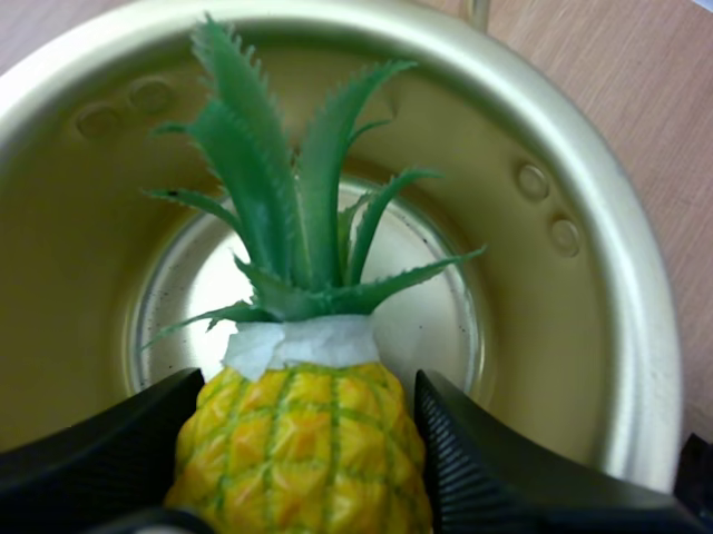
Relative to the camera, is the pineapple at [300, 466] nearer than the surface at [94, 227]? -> yes
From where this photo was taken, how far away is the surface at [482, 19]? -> about 174 mm
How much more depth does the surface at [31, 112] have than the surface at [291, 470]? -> about 20 mm
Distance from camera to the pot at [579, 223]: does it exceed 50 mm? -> yes
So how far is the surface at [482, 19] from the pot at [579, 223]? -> about 124 mm
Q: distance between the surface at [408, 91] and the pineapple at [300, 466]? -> about 87 mm
